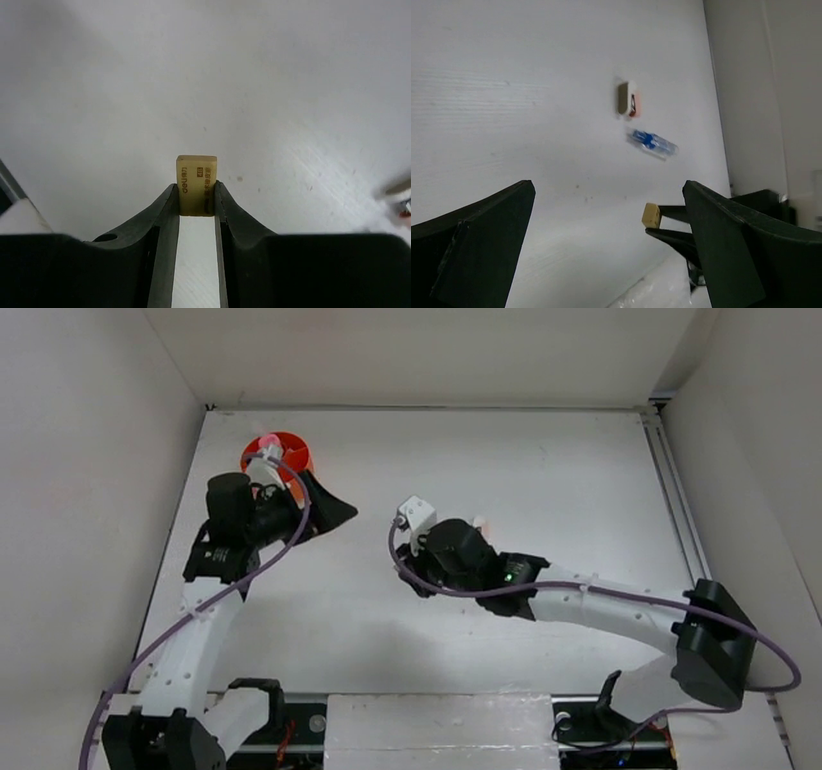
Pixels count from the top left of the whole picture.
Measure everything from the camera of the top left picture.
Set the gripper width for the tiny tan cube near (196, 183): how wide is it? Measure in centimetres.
2.1 cm.
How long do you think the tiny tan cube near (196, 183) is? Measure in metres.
0.034 m.
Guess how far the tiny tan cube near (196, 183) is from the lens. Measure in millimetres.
138 mm.
